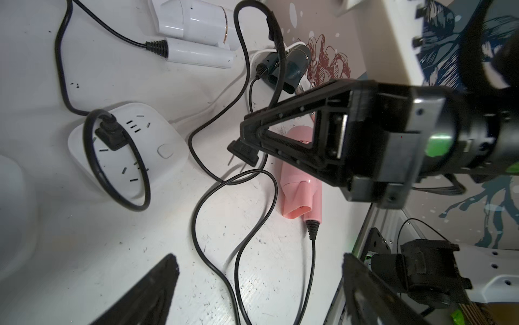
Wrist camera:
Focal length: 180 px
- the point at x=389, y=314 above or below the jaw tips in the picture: below
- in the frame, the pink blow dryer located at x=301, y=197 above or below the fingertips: above
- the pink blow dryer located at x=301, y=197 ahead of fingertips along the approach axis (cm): 17
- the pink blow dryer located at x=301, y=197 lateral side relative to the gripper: right
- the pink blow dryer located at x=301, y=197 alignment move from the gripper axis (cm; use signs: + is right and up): (7, -9)
